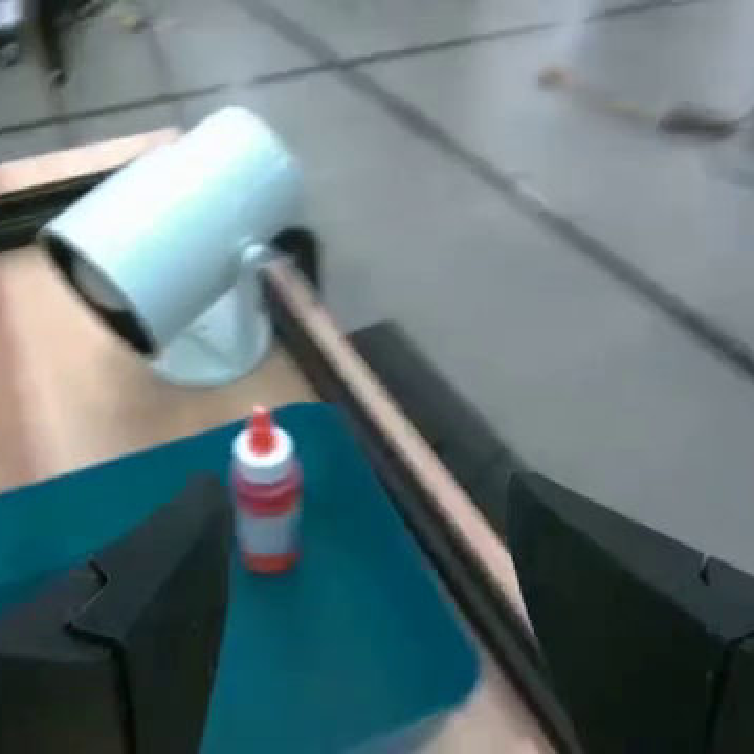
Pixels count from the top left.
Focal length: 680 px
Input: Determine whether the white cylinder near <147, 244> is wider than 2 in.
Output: yes
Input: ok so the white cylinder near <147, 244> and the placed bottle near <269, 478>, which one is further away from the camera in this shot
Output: white cylinder
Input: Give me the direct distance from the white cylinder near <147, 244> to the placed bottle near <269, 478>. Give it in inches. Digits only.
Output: 6.4
